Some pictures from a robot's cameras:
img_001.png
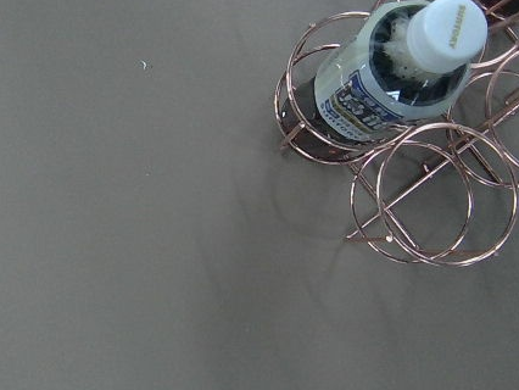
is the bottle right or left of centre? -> right
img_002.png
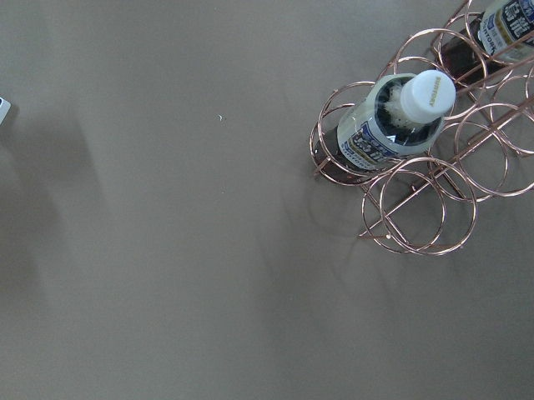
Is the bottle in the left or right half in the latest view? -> right
